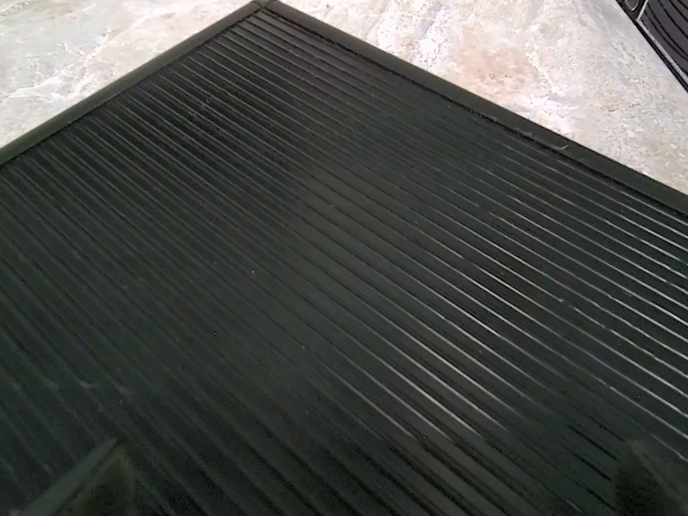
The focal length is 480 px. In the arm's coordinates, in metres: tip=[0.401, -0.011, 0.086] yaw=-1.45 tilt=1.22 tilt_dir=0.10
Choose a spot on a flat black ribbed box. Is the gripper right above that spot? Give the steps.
Flat black ribbed box: at (372, 252)
Going straight down, the gripper lands at: (359, 503)
Error right in the image ≈ 0.003 m
Error up in the image ≈ 0.067 m
Image right, in the arm's axes = (cos(yaw), sin(yaw)) = (cos(-1.45), sin(-1.45)) = (0.121, -0.993)
Image up, in the arm's axes = (-sin(yaw), cos(yaw)) = (0.993, 0.121)
Move = error right * image right + error up * image up = 0.003 * (0.121, -0.993) + 0.067 * (0.993, 0.121) = (0.067, 0.005) m
New position = tip + move = (0.401, -0.011) + (0.067, 0.005) = (0.468, -0.006) m
Distance to move = sqrt(0.067^2 + 0.005^2) = 0.067 m
Lined up (within 0.02 m)? 0.067 >= 0.02, so no
